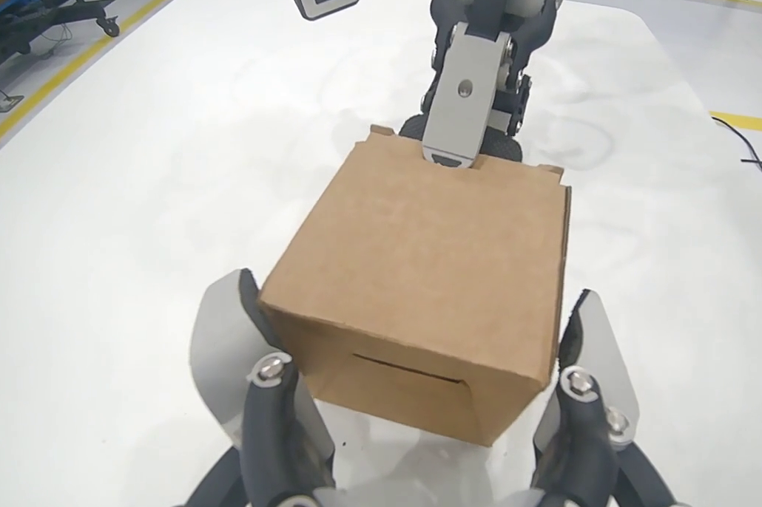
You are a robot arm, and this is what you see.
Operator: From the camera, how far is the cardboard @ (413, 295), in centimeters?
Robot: 9.6
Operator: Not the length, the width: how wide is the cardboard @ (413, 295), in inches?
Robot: 3.1
